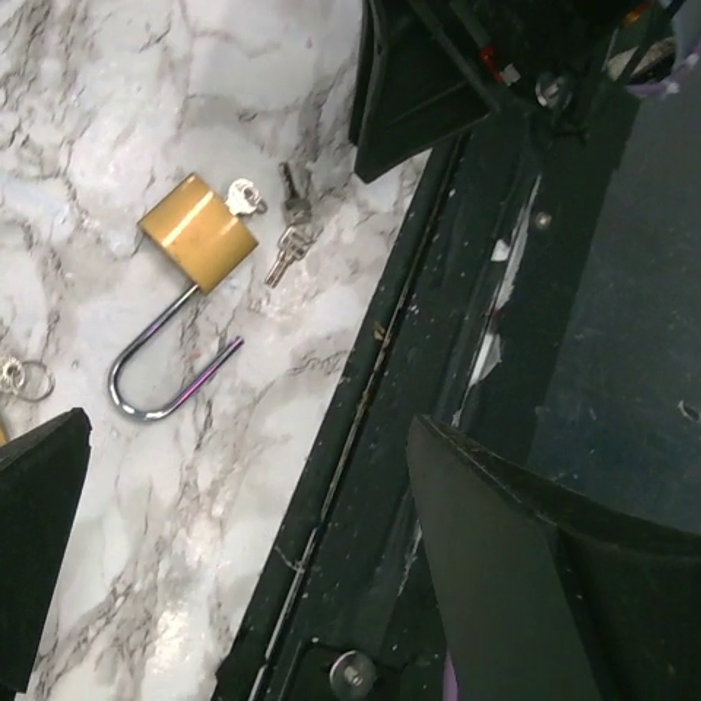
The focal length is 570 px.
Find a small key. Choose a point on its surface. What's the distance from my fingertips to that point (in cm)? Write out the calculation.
Where the fingertips would meet: at (248, 429), depth ~ 14.9 cm
Small key: at (244, 200), depth ~ 34.6 cm
Forward = object depth - fingertip depth = 34.6 - 14.9 = 19.7 cm
Right of the fingertips ~ -1.1 cm
Down from the fingertips ~ -11.4 cm
Distance = sqrt(forward**2 + right**2 + down**2) = sqrt(19.7**2 + (-1.1)**2 + (-11.4)**2) = 22.8 cm
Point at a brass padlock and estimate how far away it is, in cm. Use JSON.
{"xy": [196, 225], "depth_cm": 32.7}
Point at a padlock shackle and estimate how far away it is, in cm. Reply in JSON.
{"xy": [162, 412], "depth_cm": 33.1}
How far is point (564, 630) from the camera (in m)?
0.07
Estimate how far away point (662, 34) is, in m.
0.47
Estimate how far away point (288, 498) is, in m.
0.35
